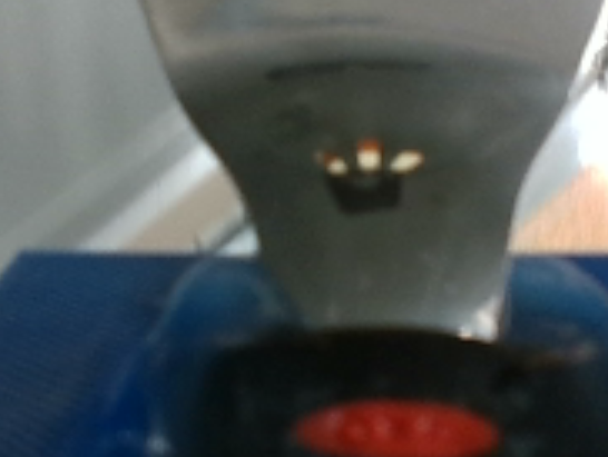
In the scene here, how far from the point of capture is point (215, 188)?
18.8cm

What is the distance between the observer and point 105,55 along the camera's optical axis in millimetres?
184

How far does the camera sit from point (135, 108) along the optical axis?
7.18 inches

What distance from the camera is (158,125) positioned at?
0.18 meters

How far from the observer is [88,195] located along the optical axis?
17.9 cm

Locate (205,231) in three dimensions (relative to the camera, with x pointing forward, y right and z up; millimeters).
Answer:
(197, -19, -1)

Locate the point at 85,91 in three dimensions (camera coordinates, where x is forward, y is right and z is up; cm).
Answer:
(18.2, -3.9, 2.5)

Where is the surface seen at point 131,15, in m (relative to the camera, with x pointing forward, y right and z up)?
(0.186, -0.032, 0.039)

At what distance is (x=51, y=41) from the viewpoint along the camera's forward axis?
0.18 metres

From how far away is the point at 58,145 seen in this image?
179 mm

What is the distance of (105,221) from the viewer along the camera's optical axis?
17.9 centimetres

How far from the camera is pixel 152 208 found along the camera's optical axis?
181 mm
